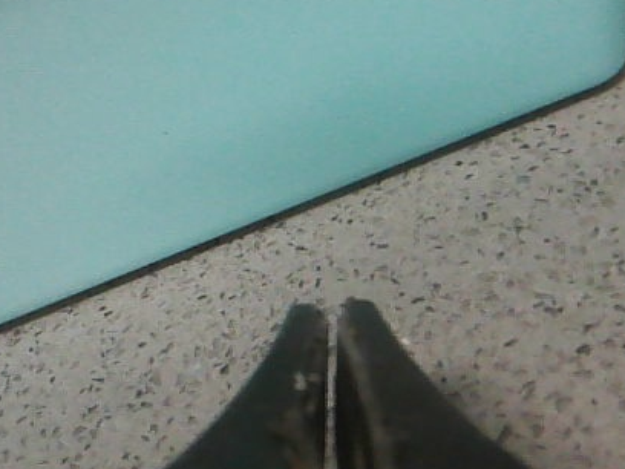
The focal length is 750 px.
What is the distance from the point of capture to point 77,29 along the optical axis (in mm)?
150

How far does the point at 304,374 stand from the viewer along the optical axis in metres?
0.089

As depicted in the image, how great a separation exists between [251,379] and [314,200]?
115mm

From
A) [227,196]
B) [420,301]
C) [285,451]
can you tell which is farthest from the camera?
[227,196]

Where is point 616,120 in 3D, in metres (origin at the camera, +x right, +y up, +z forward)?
(0.075, 0.028, 0.183)

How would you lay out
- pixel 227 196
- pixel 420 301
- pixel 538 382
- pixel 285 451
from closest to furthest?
pixel 285 451
pixel 538 382
pixel 420 301
pixel 227 196

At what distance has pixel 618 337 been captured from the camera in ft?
0.473

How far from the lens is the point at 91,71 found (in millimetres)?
157

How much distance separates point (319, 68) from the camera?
0.546 ft

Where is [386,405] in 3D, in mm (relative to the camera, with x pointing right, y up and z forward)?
(8, -18, 83)

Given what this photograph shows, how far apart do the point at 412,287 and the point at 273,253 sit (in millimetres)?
40

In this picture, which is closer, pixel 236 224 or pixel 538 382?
pixel 538 382

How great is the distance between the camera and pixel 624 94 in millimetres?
188

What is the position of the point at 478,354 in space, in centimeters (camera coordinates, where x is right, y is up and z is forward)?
(3.3, -2.4, 15.2)

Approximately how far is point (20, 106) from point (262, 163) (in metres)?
0.055

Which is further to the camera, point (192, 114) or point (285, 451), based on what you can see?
point (192, 114)

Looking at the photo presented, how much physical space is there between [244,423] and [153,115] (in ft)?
0.340

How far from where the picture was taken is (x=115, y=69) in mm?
157

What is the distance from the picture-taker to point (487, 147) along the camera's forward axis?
7.55 inches

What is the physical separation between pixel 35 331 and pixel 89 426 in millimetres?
40

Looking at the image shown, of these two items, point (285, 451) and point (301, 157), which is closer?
point (285, 451)

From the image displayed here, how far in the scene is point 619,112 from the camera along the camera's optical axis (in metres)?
0.185
